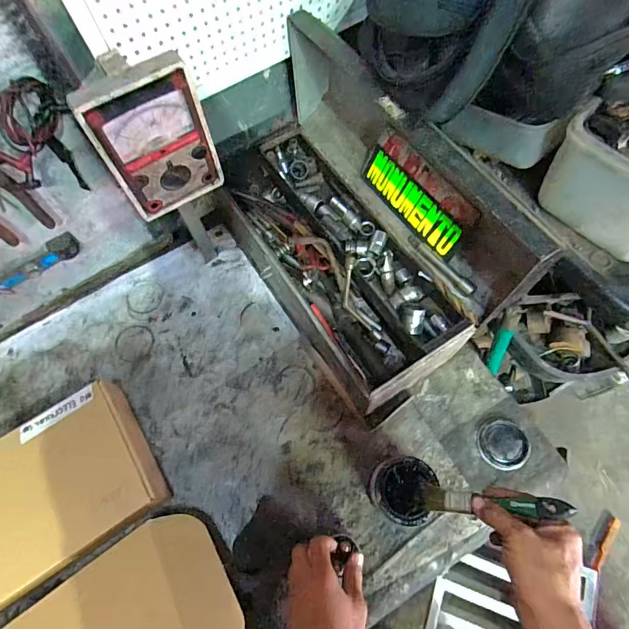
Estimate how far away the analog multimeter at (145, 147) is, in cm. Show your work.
Opposite edges: (118, 68), (187, 204)
Actual span ≈ 17.8 cm
Span in the image = √((187 - 118)² + (204 - 68)²) = 153 px
Focal length ≈ 410 px
Depth = focal length · actual span / span in the image = 410 · 17.8 / 153 = 47.7 cm
